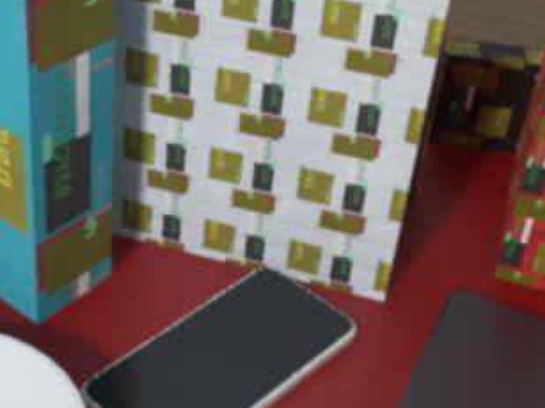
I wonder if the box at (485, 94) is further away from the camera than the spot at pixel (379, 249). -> yes
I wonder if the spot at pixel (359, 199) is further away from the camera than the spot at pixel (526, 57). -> no
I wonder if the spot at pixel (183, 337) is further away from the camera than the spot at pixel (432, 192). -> no
